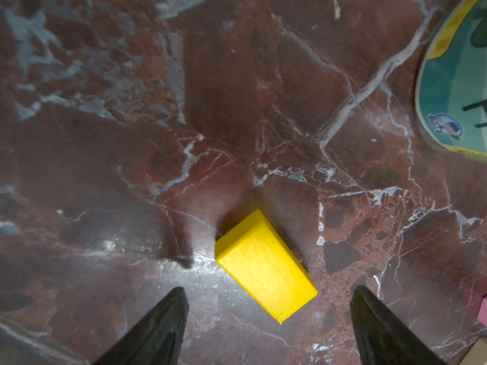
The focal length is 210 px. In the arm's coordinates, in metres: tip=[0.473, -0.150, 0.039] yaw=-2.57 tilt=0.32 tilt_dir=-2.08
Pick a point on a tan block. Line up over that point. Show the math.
Tan block: pixel (485, 354)
Spot straight below the gripper: (263, 278)
Error right in the picture ≈ 0.245 m
Error up in the picture ≈ -0.159 m
Picture right, in the arm's axes = (cos(yaw), sin(yaw)) = (cos(-2.57), sin(-2.57)) = (-0.841, -0.541)
Picture up, in the arm's axes = (-sin(yaw), cos(yaw)) = (0.541, -0.841)
Move = error right · picture right + error up · picture up = 0.245 · (-0.841, -0.541) + (-0.159) · (0.541, -0.841) = (-0.292, 0.001) m
New position = tip + move = (0.473, -0.150) + (-0.292, 0.001) = (0.181, -0.149) m
Distance to move = √((-0.292)² + 0.001²) = 0.292 m
Lined up before moving (within 0.02 m)? 0.292 ≥ 0.02, so no
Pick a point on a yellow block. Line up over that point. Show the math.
Yellow block: pixel (253, 255)
Spot straight below the gripper: (263, 278)
Error right in the picture ≈ -0.005 m
Error up in the picture ≈ 0.015 m
Picture right, in the arm's axes = (cos(yaw), sin(yaw)) = (cos(-2.57), sin(-2.57)) = (-0.841, -0.541)
Picture up, in the arm's axes = (-sin(yaw), cos(yaw)) = (0.541, -0.841)
Move = error right · picture right + error up · picture up = -0.005 · (-0.841, -0.541) + 0.015 · (0.541, -0.841) = (0.012, -0.010) m
New position = tip + move = (0.473, -0.150) + (0.012, -0.010) = (0.485, -0.160) m
Distance to move = √(0.012² + (-0.010)²) = 0.016 m
Lined up before moving (within 0.02 m)? 0.016 < 0.02, so yes
